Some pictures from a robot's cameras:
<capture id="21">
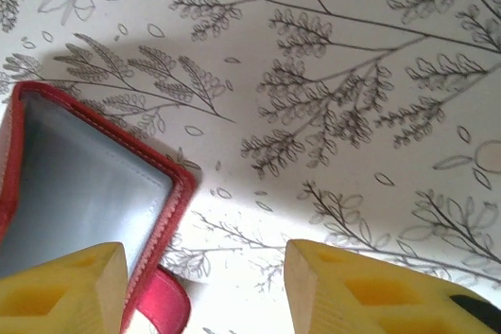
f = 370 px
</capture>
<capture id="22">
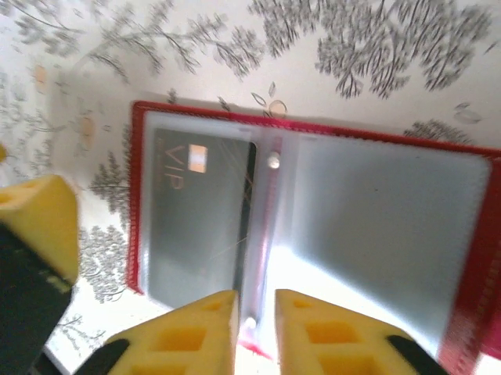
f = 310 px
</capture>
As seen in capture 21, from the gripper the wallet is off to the left.
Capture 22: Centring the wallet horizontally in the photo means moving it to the left.
